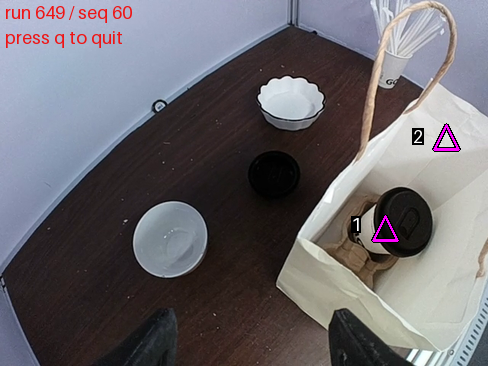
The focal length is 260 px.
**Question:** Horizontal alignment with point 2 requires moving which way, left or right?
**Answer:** Right

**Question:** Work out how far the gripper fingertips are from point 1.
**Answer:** ~23.6 cm

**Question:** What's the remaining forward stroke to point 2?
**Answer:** ~16.0 cm

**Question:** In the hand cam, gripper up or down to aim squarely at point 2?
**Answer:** Up

